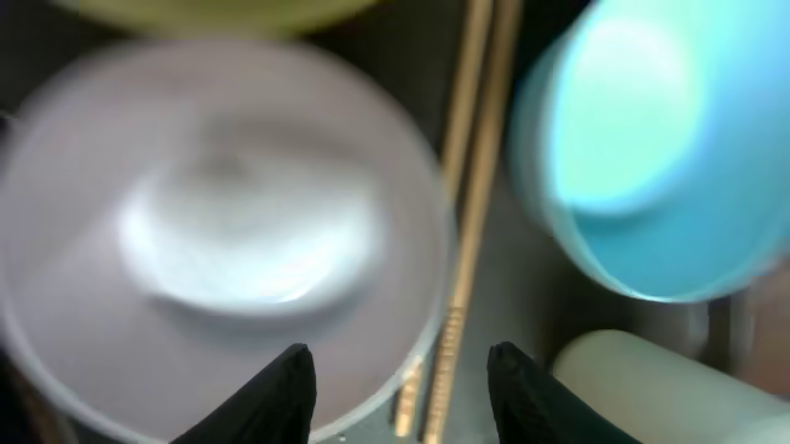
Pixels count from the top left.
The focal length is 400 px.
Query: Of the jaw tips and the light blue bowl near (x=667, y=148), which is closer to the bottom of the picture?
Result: The jaw tips are closer to the bottom edge than the light blue bowl near (x=667, y=148).
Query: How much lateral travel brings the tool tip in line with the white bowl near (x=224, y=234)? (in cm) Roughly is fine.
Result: 6cm left, approximately.
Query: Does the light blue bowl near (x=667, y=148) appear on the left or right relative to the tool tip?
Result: Should be right.
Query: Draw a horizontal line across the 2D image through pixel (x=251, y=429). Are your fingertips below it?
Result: No.
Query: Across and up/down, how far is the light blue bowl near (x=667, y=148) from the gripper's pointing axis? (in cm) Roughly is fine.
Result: Go 12cm right and 2cm up.
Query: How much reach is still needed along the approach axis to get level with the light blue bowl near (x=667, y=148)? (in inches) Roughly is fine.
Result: About 4in, forward only.
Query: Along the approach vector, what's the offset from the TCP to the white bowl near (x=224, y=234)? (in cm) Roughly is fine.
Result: About 6cm, forward only.
